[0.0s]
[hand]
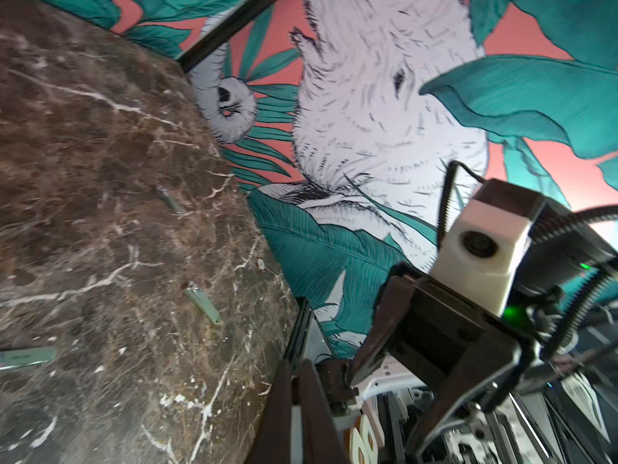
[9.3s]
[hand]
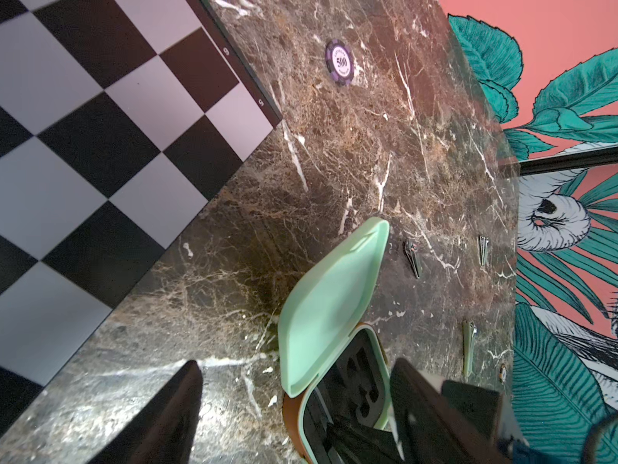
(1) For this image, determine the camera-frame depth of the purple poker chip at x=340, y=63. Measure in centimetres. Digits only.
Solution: 25
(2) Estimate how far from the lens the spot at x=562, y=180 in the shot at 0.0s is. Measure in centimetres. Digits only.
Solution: 61
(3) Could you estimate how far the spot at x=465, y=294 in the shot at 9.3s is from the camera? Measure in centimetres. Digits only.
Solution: 47
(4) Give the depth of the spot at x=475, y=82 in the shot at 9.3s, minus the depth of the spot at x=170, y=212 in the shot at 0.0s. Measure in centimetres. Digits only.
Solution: 10
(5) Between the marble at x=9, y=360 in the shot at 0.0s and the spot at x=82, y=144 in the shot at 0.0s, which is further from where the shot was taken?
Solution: spot at x=82, y=144 in the shot at 0.0s
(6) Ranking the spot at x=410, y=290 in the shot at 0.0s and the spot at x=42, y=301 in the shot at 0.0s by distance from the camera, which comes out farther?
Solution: spot at x=42, y=301 in the shot at 0.0s
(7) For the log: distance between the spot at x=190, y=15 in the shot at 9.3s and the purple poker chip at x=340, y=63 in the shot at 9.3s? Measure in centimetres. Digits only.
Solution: 16
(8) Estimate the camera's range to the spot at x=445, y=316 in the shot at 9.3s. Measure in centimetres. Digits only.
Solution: 41
